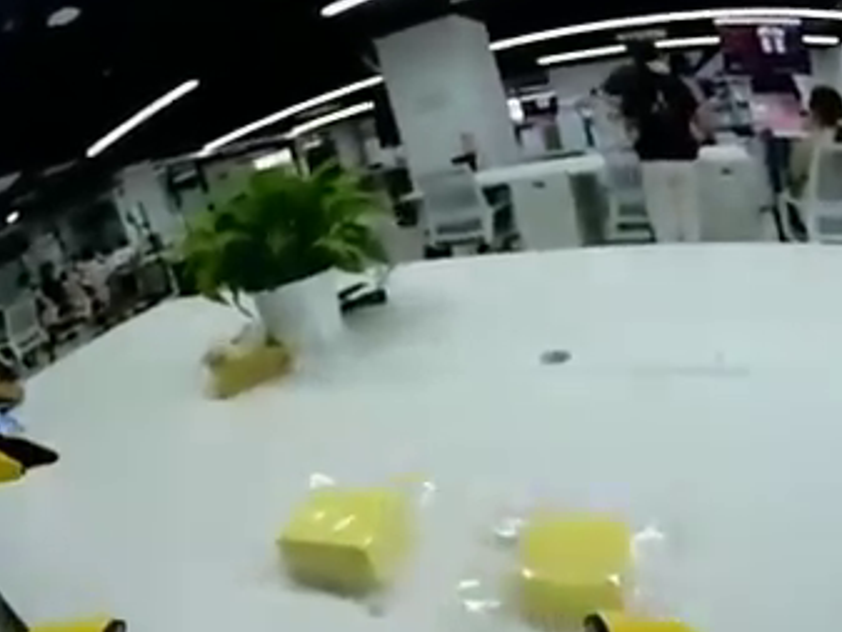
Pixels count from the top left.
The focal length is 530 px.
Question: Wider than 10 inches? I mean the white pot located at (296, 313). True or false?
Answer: False

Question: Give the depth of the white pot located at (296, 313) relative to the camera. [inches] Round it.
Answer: 34 inches

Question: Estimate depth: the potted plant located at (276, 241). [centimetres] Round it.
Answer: 75 centimetres

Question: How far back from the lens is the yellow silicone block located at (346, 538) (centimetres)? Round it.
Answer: 38 centimetres

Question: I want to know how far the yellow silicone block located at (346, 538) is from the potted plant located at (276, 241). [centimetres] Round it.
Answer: 51 centimetres

